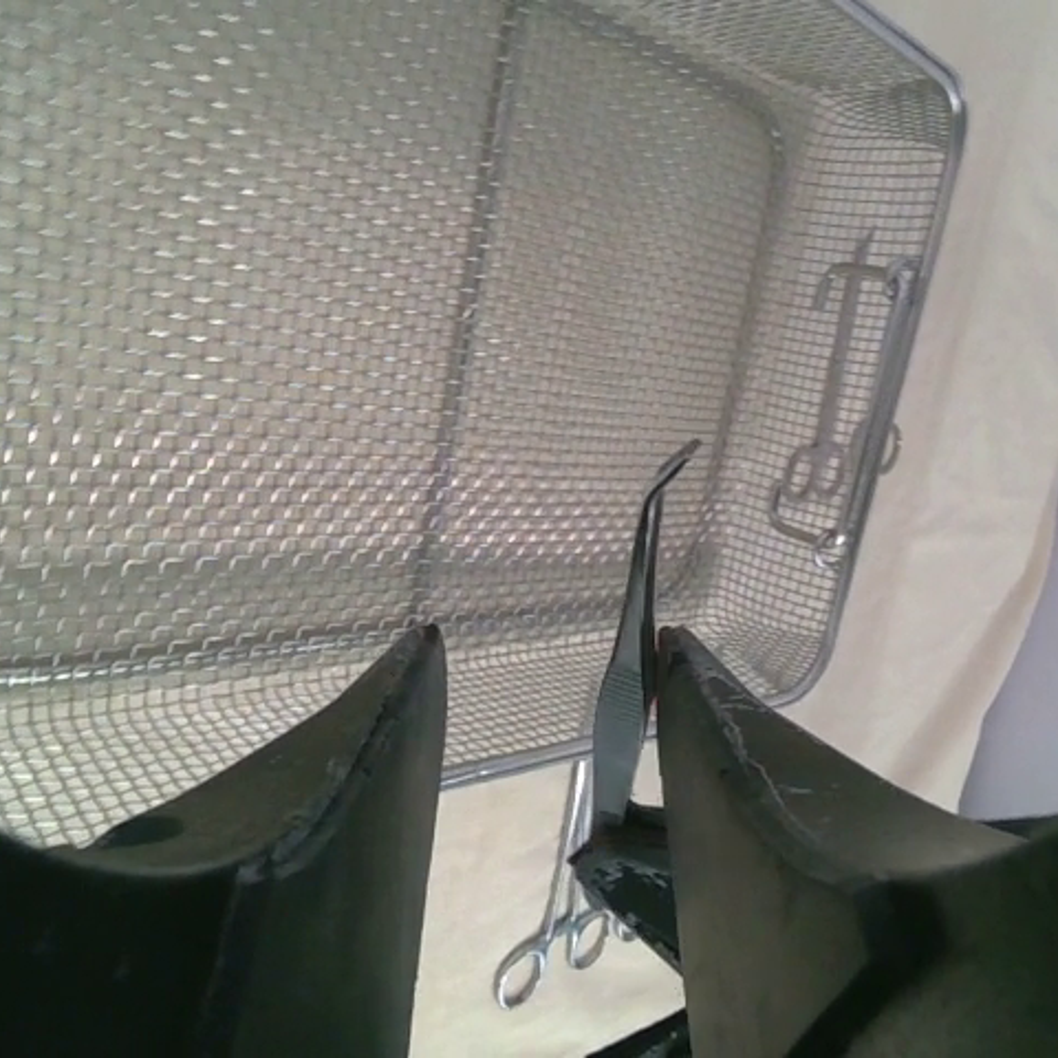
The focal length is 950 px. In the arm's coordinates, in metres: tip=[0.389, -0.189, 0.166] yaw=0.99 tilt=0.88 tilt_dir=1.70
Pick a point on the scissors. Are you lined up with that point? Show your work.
Scissors: at (556, 924)
Where the gripper would land, going straight down: (170, 456)
Gap right in the image ≈ 0.142 m
Gap up in the image ≈ -0.250 m
Image right, in the arm's axes = (cos(yaw), sin(yaw)) = (cos(0.99), sin(0.99)) = (0.549, 0.836)
Image up, in the arm's axes = (-sin(yaw), cos(yaw)) = (-0.836, 0.549)
Move = gap right * image right + gap up * image up = 0.142 * (0.549, 0.836) + (-0.250) * (-0.836, 0.549) = (0.287, -0.019) m
New position = tip + move = (0.389, -0.189) + (0.287, -0.019) = (0.676, -0.208) m
Length of the move = sqrt(0.287^2 + (-0.019)^2) = 0.288 m
Lined up (within 0.02 m)? 0.288 >= 0.02, so no
